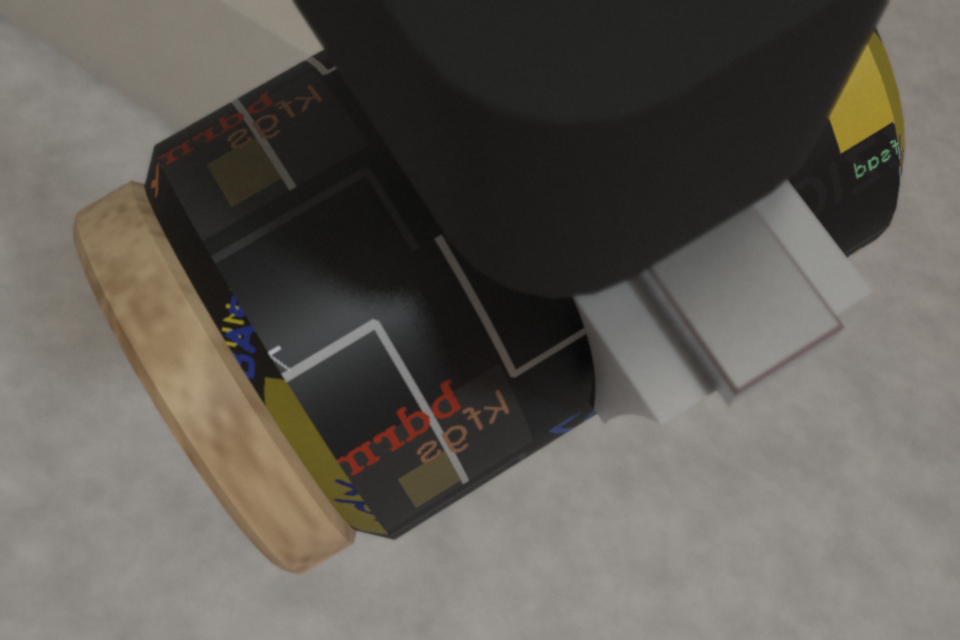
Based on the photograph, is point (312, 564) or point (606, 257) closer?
point (606, 257)

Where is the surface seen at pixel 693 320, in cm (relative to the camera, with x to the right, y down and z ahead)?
(2.2, 0.0, 12.4)

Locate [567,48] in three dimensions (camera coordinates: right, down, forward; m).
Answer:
(0.006, -0.020, 0.087)

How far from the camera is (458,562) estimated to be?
1442 millimetres

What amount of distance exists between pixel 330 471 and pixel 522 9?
122 millimetres

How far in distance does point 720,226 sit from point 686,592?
4.668ft

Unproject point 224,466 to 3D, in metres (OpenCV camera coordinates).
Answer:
(-0.041, 0.024, 0.192)

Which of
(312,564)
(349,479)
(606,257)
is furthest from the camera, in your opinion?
(312,564)

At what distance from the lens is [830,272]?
132 mm

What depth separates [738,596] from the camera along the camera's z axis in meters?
1.500

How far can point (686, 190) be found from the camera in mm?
109

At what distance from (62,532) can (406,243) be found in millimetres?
1278

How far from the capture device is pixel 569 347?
0.663 ft

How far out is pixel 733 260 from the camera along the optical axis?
12.6cm

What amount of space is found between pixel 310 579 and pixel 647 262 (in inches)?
51.81

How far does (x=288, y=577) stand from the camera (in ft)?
4.528

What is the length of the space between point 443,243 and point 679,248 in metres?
0.070

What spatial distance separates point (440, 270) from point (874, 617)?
4.860ft

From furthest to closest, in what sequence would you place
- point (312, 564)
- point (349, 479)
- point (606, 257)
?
point (312, 564)
point (349, 479)
point (606, 257)

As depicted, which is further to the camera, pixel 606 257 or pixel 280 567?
pixel 280 567

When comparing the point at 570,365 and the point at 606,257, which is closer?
the point at 606,257

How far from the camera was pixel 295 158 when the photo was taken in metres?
0.195

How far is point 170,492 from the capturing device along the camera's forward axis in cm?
141.6
